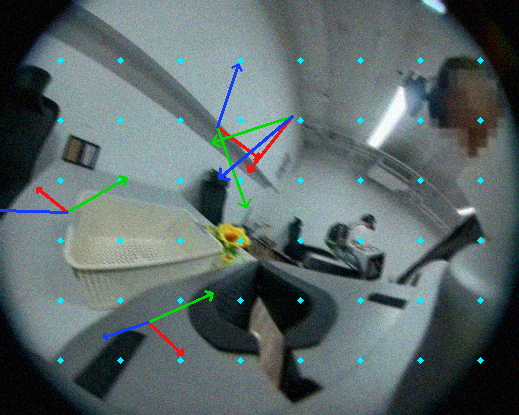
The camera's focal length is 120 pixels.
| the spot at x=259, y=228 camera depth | 278 cm |
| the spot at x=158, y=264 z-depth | 16 cm |
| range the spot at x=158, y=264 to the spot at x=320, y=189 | 302 cm |
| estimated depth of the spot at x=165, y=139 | 71 cm |
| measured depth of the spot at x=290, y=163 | 269 cm |
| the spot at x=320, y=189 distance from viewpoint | 268 cm |
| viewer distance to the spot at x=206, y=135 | 96 cm |
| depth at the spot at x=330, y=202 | 257 cm |
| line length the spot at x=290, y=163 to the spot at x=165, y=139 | 248 cm |
